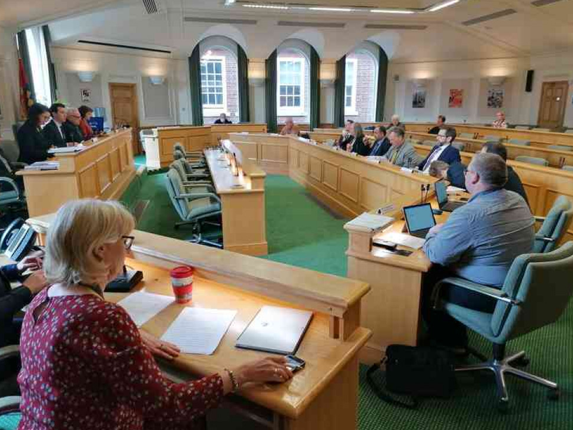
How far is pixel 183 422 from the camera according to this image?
1.26 meters

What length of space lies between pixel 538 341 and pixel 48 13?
29.6 ft

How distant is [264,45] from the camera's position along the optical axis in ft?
43.6

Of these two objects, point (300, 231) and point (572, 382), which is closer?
point (572, 382)

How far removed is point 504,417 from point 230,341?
5.35ft

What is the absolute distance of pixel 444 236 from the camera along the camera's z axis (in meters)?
2.42

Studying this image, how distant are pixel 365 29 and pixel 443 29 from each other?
8.36 feet

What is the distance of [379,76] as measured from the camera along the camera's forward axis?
49.6 feet

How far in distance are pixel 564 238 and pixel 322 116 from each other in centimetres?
1135

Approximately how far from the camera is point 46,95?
10409mm

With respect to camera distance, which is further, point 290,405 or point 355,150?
point 355,150

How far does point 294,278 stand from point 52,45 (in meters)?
11.8

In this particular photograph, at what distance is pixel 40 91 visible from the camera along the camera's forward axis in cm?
1011

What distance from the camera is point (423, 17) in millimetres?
12896

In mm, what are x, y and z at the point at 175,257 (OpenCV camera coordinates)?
(-523, 201, 1981)

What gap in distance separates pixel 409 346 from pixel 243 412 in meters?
1.44

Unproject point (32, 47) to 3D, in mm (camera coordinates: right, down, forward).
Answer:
(-6001, -3943, 9926)

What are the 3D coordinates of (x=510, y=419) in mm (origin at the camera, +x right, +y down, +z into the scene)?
(1168, 1066, 2201)

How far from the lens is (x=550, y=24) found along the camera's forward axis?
446 inches

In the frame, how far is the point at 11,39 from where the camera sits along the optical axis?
767 cm

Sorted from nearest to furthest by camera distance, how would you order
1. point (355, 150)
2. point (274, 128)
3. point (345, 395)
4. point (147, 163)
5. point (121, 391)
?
point (121, 391) < point (345, 395) < point (355, 150) < point (147, 163) < point (274, 128)

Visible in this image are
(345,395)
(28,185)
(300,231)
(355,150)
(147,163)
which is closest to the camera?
(345,395)

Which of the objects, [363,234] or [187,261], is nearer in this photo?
[187,261]
